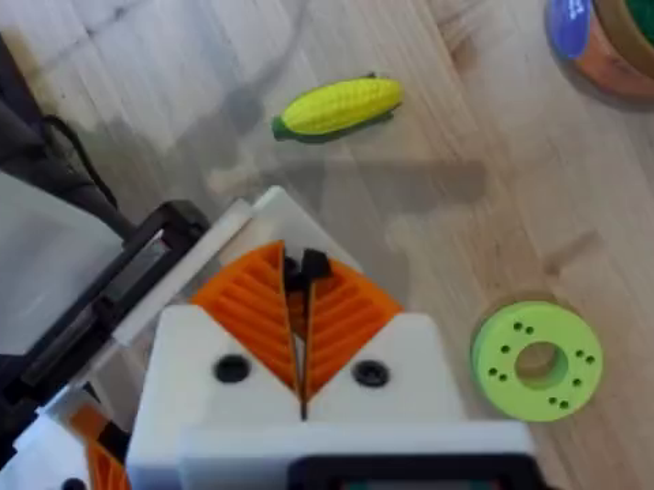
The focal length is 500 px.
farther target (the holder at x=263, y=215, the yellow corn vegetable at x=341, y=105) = the yellow corn vegetable
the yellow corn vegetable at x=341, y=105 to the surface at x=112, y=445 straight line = 241 millimeters
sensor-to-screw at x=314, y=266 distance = 180 millimeters
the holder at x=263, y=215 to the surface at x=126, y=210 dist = 217 millimeters
